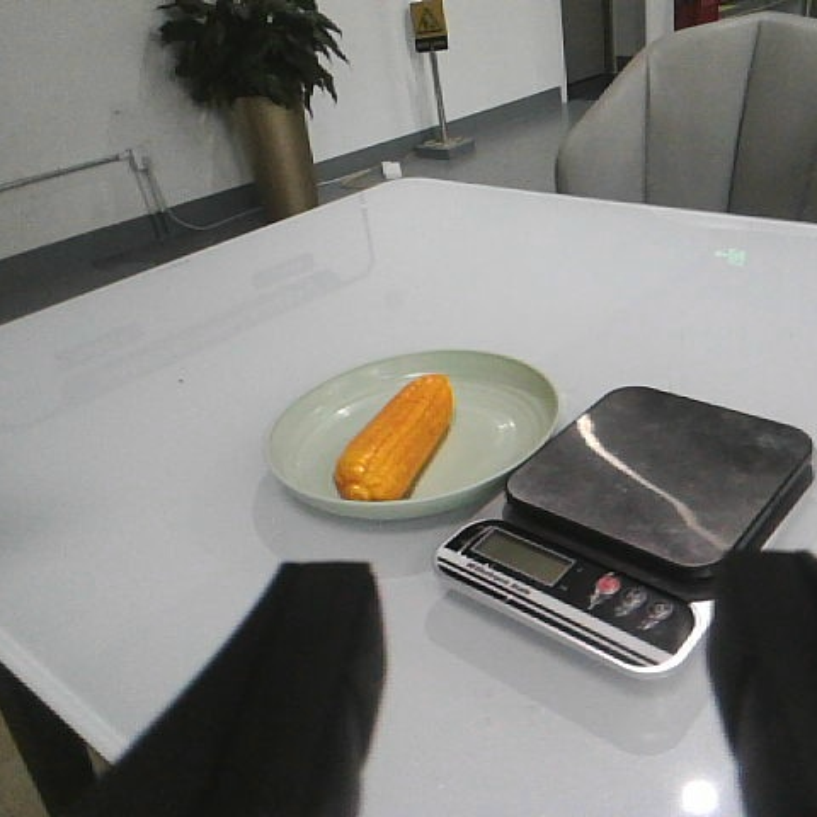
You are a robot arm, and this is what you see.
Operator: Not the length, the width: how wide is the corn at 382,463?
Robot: 4.4 cm
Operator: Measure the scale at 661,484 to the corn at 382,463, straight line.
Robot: 16.5 cm
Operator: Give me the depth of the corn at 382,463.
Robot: 49.9 cm
